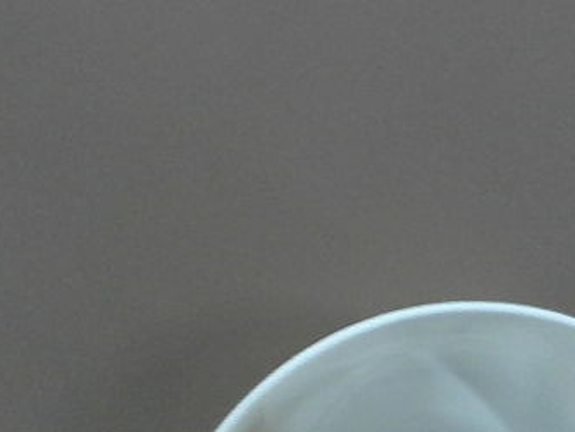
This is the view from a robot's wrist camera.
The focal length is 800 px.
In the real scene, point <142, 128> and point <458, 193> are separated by 3.2 inches, point to point.
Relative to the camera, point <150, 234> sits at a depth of 7.8 inches.
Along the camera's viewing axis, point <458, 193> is 7.7 inches out.
